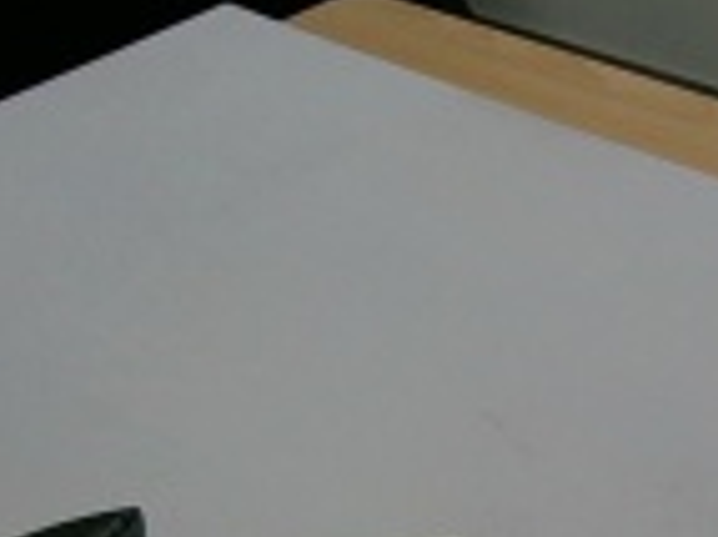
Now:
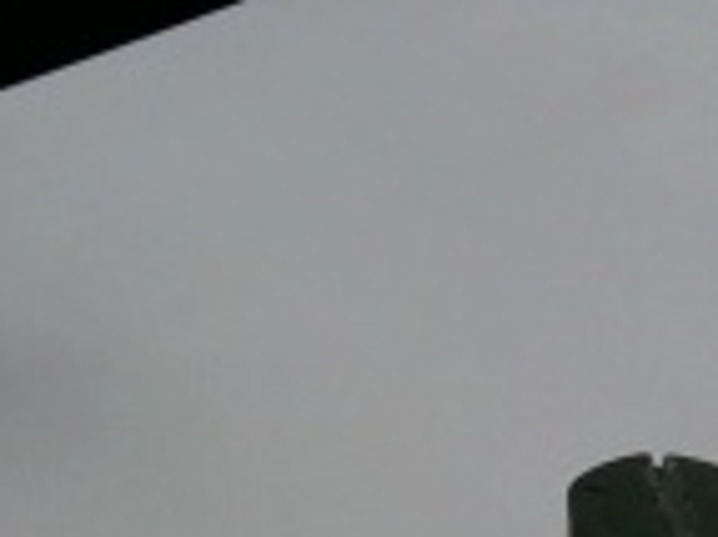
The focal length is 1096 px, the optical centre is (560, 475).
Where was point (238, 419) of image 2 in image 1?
[17, 401]
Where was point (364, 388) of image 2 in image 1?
[108, 373]
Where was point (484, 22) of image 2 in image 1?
[219, 98]
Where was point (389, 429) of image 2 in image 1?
[125, 398]
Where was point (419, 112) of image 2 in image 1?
[163, 173]
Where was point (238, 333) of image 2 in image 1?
[18, 344]
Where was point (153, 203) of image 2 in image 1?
out of view
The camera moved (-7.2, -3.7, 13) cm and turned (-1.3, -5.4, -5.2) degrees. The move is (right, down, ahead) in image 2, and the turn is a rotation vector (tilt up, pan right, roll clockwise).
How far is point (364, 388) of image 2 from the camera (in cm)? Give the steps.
Match in image 1: (108, 373)
Lens distortion: small
Without the rotation = (108, 373) rotated by (1.3, 5.4, 5.2) degrees = (235, 317)
Disparity in x = 235 - 364 = -129 px
Pixels from centre = 235 - 560 = -325 px
Depth = (focal length * move right - pixels from centre * move ahead) / disparity = (1096 * (-7.2) - (-325) * 13) / (-129) = (-7891.2 - (-4225)) / (-129) = -3666.2 / (-129) = 28.4 cm
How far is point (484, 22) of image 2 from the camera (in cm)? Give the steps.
Match in image 1: (219, 98)
Lens distortion: small
Without the rotation = (219, 98) rotated by (1.3, 5.4, 5.2) degrees = (363, 55)
Disparity in x = 363 - 484 = -121 px
Pixels from centre = 363 - 560 = -197 px
Depth = (focal length * move right - pixels from centre * move ahead) / disparity = (1096 * (-7.2) - (-197) * 13) / (-121) = (-7891.2 - (-2561)) / (-121) = -5330.2 / (-121) = 44.1 cm
